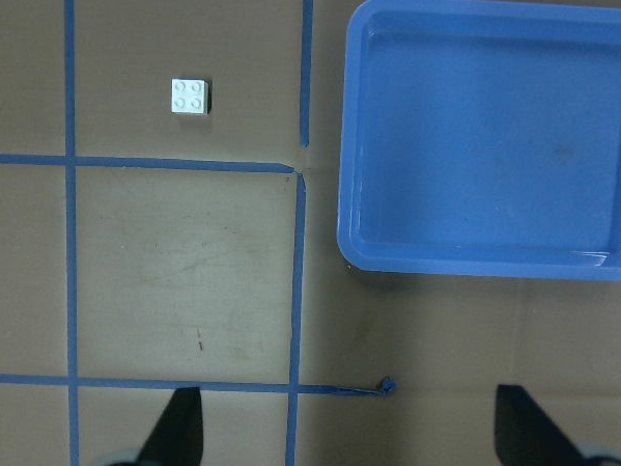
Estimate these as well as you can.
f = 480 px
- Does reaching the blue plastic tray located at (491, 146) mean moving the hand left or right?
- right
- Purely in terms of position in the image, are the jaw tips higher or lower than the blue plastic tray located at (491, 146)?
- lower
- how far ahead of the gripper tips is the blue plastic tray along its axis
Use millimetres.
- ~356 mm
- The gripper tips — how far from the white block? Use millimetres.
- ~389 mm
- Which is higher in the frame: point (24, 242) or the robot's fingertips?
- point (24, 242)
